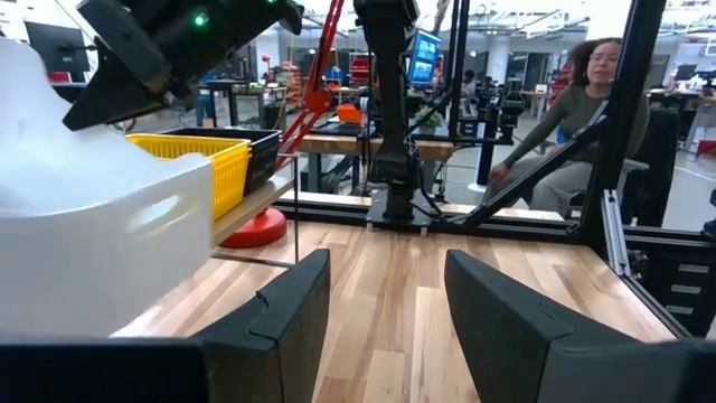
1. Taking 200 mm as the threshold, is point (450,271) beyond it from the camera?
no
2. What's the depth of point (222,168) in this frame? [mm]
361 mm
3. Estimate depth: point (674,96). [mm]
4429 mm
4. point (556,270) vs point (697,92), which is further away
point (697,92)
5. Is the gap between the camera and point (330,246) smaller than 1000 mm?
yes
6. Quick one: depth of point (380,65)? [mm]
586 mm
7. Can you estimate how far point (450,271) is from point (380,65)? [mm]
545 mm
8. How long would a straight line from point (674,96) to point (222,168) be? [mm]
5863 mm
